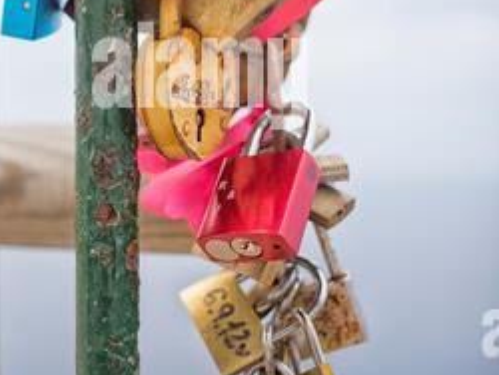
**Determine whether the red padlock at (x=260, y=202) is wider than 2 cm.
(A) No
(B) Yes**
B

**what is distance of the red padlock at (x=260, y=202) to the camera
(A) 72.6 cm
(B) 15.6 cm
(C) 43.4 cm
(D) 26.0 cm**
A

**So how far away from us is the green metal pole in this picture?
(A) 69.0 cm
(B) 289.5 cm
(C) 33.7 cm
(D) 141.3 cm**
A

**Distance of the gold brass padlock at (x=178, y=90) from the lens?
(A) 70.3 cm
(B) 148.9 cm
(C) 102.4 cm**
A

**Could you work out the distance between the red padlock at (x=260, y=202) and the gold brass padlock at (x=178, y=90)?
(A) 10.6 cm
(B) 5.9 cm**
B

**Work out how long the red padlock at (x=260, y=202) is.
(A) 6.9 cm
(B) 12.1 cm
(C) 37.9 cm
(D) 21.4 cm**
A

